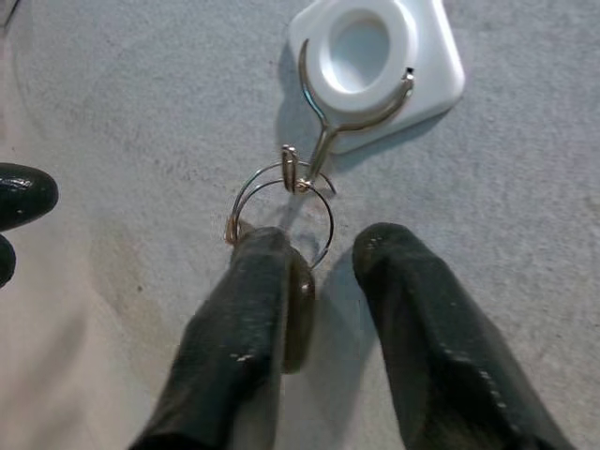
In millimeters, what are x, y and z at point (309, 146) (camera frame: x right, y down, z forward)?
(3, -23, 114)

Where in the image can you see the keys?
[295,310]

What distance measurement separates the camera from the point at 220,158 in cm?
13.7

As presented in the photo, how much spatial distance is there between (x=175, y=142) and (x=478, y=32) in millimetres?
111

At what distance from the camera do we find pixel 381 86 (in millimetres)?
91

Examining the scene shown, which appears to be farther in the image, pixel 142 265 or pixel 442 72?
pixel 142 265

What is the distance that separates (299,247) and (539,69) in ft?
0.252

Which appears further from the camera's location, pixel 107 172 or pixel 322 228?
pixel 107 172

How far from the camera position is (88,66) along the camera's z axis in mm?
172

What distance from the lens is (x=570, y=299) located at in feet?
0.265

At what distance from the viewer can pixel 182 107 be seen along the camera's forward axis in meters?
0.144

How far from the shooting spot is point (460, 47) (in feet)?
0.284

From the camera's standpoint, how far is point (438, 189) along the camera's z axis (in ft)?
0.309

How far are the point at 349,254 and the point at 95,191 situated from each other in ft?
0.458

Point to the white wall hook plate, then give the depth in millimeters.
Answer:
(375,66), 94 millimeters

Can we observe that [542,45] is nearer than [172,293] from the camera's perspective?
Yes

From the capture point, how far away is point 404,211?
0.328 ft

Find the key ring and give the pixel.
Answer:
(282,211)

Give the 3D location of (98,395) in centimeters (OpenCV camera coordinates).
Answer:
(-12.0, 10.3, 22.2)

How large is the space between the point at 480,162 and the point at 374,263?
0.113ft
